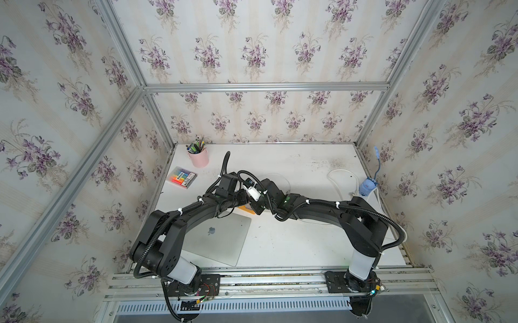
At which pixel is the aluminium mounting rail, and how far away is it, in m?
(407, 279), 0.767 m
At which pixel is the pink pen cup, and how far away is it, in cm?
(201, 160), 106.2 cm
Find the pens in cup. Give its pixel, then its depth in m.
(196, 148), 1.025 m
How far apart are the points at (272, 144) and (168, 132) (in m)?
0.630
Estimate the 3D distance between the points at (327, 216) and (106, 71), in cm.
92.7
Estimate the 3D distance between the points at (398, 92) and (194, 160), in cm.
107.4
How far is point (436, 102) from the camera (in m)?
0.751
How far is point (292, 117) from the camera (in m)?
1.141
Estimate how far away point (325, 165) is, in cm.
111.7
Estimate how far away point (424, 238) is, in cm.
80.3
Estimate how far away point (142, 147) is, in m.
0.969
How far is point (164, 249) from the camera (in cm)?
43.6
